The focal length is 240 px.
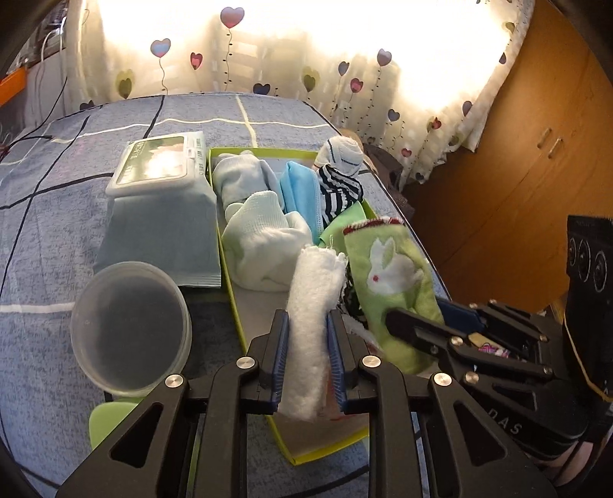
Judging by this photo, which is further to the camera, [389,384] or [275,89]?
[275,89]

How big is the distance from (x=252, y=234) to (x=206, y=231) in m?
0.031

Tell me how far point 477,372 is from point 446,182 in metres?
0.943

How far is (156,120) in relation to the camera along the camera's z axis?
286mm

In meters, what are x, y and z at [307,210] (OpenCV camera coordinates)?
(0.002, -0.038, 0.193)

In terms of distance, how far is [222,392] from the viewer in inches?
2.44

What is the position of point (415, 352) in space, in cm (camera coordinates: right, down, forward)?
(7.1, 6.1, 13.0)

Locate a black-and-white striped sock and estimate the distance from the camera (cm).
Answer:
[341,191], 22.0 cm

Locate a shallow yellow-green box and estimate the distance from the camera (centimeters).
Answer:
(255, 313), 16.4 centimeters

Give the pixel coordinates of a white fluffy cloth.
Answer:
(313, 291)

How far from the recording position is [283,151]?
258mm

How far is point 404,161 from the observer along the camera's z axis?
0.816 metres

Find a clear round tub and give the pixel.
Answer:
(130, 326)

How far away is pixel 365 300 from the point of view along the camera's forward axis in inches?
5.74

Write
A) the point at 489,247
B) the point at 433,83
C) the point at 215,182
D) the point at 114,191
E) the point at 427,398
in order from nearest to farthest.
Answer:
the point at 427,398 < the point at 114,191 < the point at 215,182 < the point at 433,83 < the point at 489,247

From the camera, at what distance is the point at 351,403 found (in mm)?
65

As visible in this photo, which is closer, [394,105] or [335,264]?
[335,264]

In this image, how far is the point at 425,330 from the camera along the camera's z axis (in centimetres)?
11.9

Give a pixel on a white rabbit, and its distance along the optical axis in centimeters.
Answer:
(386,268), 14.4 centimeters

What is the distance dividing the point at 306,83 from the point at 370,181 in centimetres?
42.9

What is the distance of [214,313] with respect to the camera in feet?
0.518

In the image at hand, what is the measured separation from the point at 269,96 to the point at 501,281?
0.961 metres

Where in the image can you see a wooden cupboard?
[517, 172]
